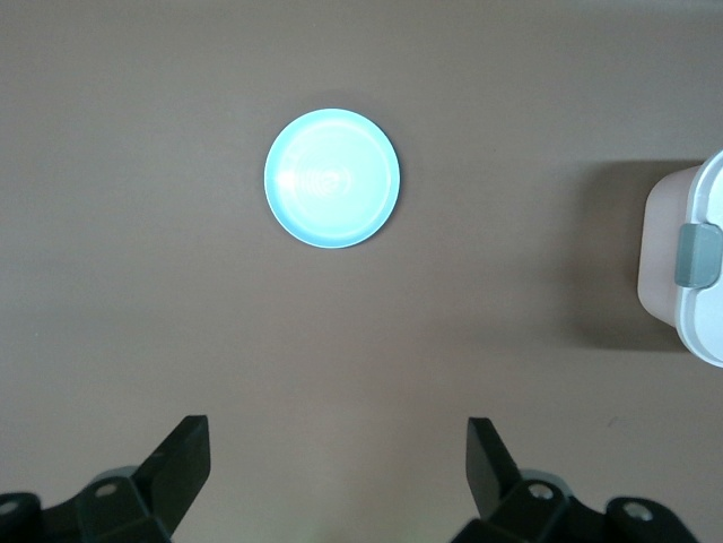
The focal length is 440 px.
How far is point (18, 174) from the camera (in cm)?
64.4
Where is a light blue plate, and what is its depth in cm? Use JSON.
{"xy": [332, 164], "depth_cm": 59.9}
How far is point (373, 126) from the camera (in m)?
0.580
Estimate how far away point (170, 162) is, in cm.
62.4
